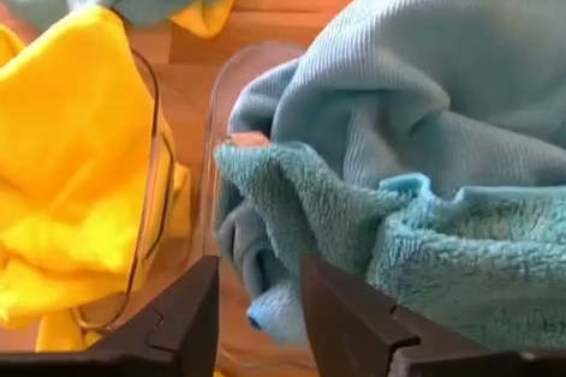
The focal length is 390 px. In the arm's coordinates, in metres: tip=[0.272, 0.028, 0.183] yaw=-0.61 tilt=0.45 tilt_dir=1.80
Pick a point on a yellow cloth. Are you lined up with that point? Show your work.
Yellow cloth: pixel (0, 138)
Going straight down, the gripper lands at: (309, 234)
Gap right in the picture ≈ -0.181 m
Gap up in the picture ≈ 0.051 m
Picture right, in the arm's axes = (cos(yaw), sin(yaw)) = (cos(-0.61), sin(-0.61)) = (0.820, -0.573)
Picture up, in the arm's axes = (-sin(yaw), cos(yaw)) = (0.573, 0.820)
Move = gap right * picture right + gap up * picture up = -0.181 * (0.820, -0.573) + 0.051 * (0.573, 0.820) = (-0.119, 0.146) m
Goal = tip + move = (0.272, 0.028) + (-0.119, 0.146) = (0.153, 0.174) m
Length of the move = sqrt((-0.119)^2 + 0.146^2) = 0.188 m
Lined up (within 0.02 m)? 0.188 >= 0.02, so no
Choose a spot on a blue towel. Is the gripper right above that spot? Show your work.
Blue towel: pixel (441, 91)
Going straight down, the gripper lands at: (309, 234)
Gap right in the picture ≈ 0.056 m
Gap up in the picture ≈ 0.068 m
Picture right, in the arm's axes = (cos(yaw), sin(yaw)) = (cos(-0.61), sin(-0.61)) = (0.820, -0.573)
Picture up, in the arm's axes = (-sin(yaw), cos(yaw)) = (0.573, 0.820)
Move = gap right * picture right + gap up * picture up = 0.056 * (0.820, -0.573) + 0.068 * (0.573, 0.820) = (0.085, 0.024) m
Goal = tip + move = (0.272, 0.028) + (0.085, 0.024) = (0.357, 0.052) m
Length of the move = sqrt(0.085^2 + 0.024^2) = 0.088 m
Lined up (within 0.02 m)? 0.088 >= 0.02, so no
